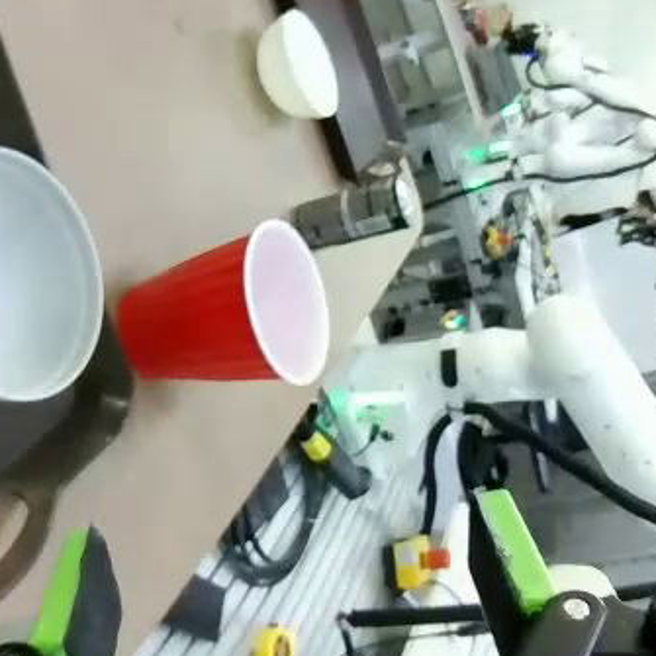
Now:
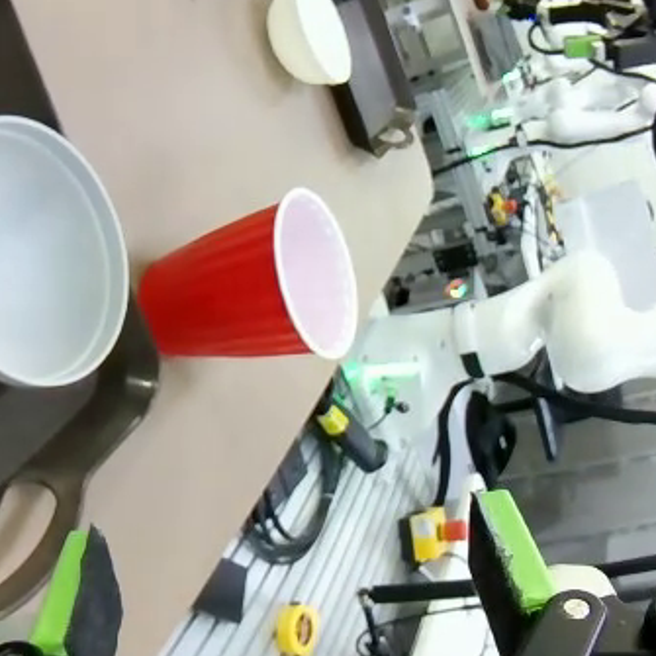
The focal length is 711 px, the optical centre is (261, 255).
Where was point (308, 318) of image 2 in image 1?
[278, 346]
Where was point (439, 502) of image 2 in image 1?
[425, 530]
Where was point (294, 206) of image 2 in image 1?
[266, 237]
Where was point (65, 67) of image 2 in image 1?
[52, 99]
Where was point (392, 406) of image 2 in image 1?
[377, 434]
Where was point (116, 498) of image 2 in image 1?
[89, 511]
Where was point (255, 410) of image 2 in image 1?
[230, 433]
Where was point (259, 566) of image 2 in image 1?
[238, 587]
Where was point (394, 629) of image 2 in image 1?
[375, 653]
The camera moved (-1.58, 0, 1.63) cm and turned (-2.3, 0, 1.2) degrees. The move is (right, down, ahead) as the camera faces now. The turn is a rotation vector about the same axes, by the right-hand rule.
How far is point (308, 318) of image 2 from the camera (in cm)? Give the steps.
Same point in image 1: (278, 346)
Lens distortion: small
With the camera's turn undone = (278, 346) rotated by (2.3, 0, -1.2) degrees = (280, 317)
Shift in x = 280 - 308 = -28 px
Pixels from centre = 280 - 261 = 19 px
Depth = (focal length * move right - pixels from centre * move ahead) / shift = (711 * (-1.58) - 19 * 1.63) / (-28) = (-1123.38 - 30.97) / (-28) = -1154.35 / (-28) = 41.2 cm
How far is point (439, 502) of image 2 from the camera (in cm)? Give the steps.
Same point in image 1: (425, 530)
Lens distortion: too large to triangulate
Estimated depth ≈ 118.9 cm
